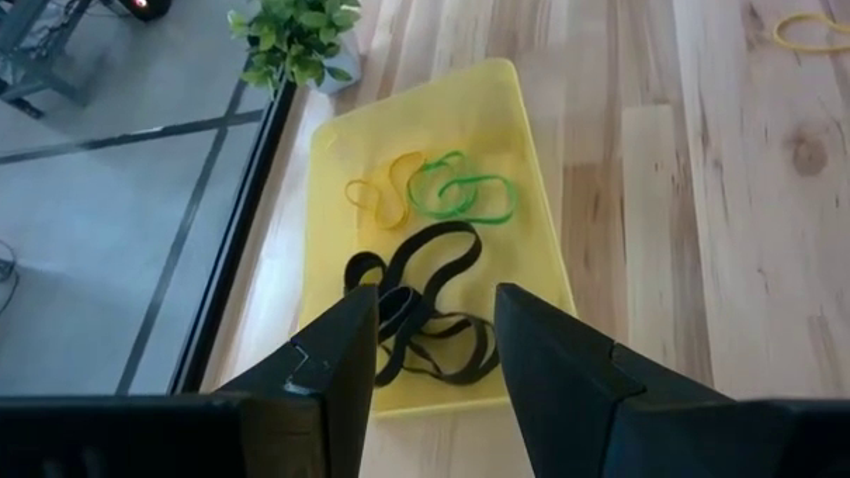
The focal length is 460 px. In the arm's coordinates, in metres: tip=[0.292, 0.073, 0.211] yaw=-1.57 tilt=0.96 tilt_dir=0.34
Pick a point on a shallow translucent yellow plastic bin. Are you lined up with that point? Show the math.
Shallow translucent yellow plastic bin: at (461, 113)
Where the gripper would land if lowered straight down: (576, 425)
Error right in the image ~ -0.047 m
Error up in the image ~ 0.255 m
Image right, in the arm's axes = (cos(yaw), sin(yaw)) = (cos(-1.57), sin(-1.57)) = (0.001, -1.000)
Image up, in the arm's axes = (-sin(yaw), cos(yaw)) = (1.000, 0.001)
Move = error right * image right + error up * image up = -0.047 * (0.001, -1.000) + 0.255 * (1.000, 0.001) = (0.255, 0.047) m
New position = tip + move = (0.292, 0.073) + (0.255, 0.047) = (0.547, 0.120) m
Length of the move = sqrt(0.255**2 + 0.047**2) = 0.259 m
Lined up (within 0.02 m)? 0.259 >= 0.02, so no
